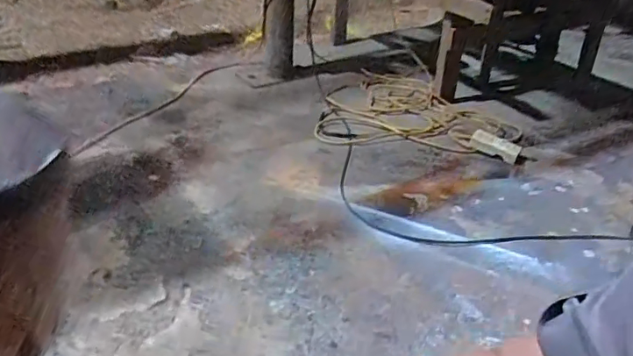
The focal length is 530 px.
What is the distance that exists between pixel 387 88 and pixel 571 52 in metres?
0.83

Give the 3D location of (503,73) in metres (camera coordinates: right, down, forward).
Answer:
(0.666, -0.373, 1.892)

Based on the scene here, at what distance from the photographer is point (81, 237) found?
3.345 ft

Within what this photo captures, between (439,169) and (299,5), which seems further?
(299,5)

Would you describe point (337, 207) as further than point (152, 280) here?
Yes

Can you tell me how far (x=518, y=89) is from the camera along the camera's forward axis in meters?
1.85

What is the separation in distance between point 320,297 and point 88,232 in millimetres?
477

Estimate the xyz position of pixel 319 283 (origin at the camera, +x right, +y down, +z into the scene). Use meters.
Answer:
(0.006, 0.192, 0.964)

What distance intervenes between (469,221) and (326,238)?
316mm

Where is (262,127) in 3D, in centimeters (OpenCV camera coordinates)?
(-15.5, -14.5, 153.0)

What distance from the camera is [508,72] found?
6.259 feet

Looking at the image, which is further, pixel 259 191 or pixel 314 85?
pixel 314 85

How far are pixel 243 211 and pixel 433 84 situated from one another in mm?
934

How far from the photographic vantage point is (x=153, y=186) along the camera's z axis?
4.062 feet

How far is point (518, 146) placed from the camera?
4.748 ft

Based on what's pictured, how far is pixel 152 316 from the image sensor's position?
89.2cm

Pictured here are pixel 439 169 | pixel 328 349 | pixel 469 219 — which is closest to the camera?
pixel 328 349

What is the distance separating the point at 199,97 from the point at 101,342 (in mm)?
993

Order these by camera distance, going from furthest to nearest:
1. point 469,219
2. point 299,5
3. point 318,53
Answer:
point 299,5, point 318,53, point 469,219

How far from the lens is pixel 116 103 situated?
1.61m

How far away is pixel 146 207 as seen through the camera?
116.8 centimetres

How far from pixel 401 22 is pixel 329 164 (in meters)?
1.67

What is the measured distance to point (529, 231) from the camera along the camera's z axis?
113.4 centimetres
